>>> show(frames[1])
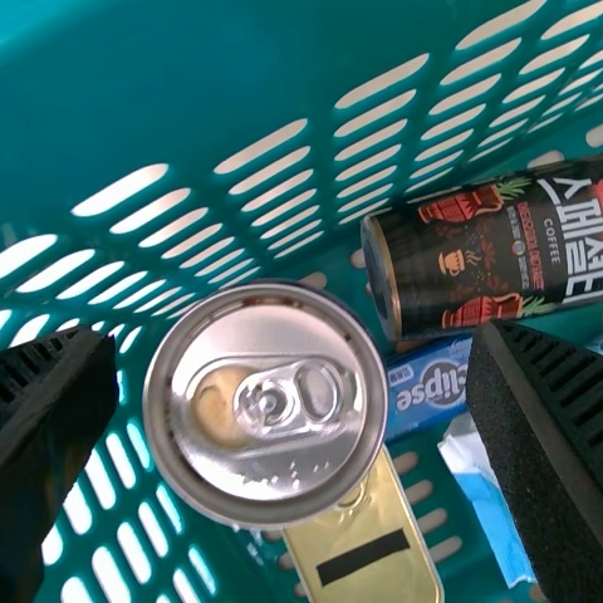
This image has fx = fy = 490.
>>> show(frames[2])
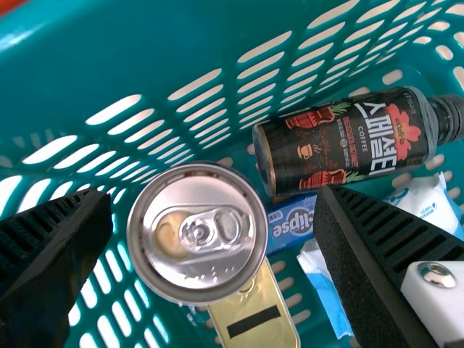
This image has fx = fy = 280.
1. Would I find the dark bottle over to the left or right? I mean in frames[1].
right
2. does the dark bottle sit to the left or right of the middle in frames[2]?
right
